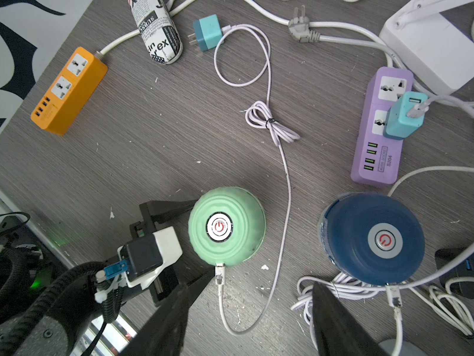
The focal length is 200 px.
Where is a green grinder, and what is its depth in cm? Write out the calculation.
Location: (227, 220)
Edge pixels: (188, 226), (265, 226)
Apparent size = 265 - 188 = 77 px
True size ~ 8.4 cm
Distance = focal length * true size / apparent size = 200 * 8.4 / 77 = 21.8 cm
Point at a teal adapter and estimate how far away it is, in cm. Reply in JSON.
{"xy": [401, 125], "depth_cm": 23.7}
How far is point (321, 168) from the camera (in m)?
0.312
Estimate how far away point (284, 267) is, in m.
0.298
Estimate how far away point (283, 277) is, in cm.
29.7
